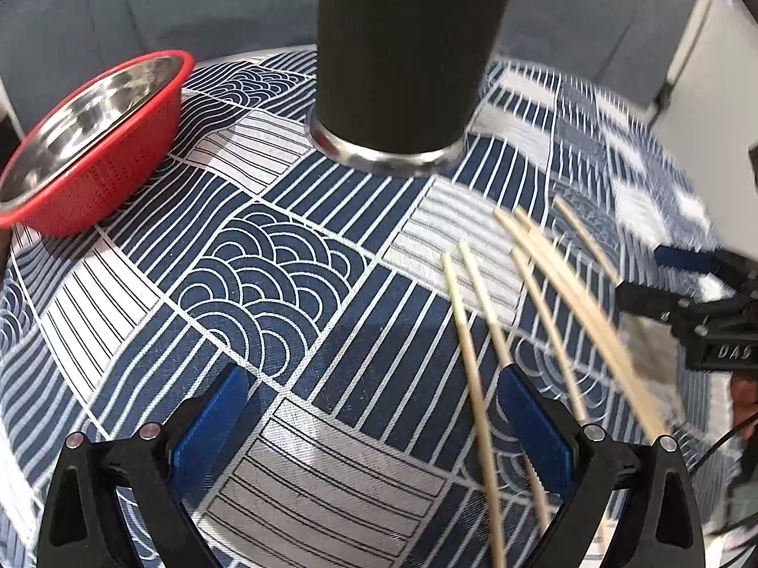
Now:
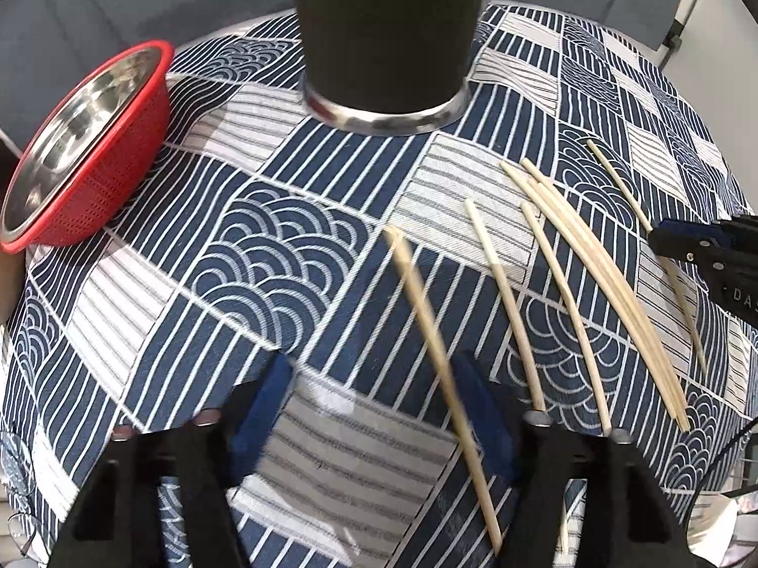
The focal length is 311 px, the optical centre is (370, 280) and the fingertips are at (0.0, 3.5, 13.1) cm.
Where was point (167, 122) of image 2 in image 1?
[174, 134]
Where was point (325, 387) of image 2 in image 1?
[310, 414]
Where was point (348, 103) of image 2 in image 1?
[353, 139]
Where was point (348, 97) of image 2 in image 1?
[354, 133]
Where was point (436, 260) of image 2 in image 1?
[428, 297]
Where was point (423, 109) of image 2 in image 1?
[424, 151]
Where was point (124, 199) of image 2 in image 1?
[120, 200]
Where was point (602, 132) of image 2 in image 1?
[590, 187]
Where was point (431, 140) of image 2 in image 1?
[429, 184]
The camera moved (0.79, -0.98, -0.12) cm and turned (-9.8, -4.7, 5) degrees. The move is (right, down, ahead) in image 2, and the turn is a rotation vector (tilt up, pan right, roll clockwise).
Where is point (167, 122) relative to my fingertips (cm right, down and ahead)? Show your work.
Match in image 1: (174, 134)
Lens distortion: too large to triangulate
Depth by eye ≈ 15.7 cm
Right of the camera ≈ -13.7 cm
Down from the camera ≈ -10.7 cm
Offset = (right, down, depth) - fingertips = (-13.7, -10.7, 15.7) - (0.0, 3.5, 13.1) = (-13.7, -14.2, 2.6) cm
Between the fingers? no
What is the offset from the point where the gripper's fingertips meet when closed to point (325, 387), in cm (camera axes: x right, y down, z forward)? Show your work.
Match in image 1: (310, 414)
Lens distortion: too large to triangulate
Depth by eye ≈ 12.1 cm
Right of the camera ≈ -1.8 cm
Down from the camera ≈ 4.4 cm
Offset = (right, down, depth) - fingertips = (-1.8, 4.4, 12.1) - (0.0, 3.5, 13.1) = (-1.8, 0.9, -1.0) cm
Between the fingers? yes
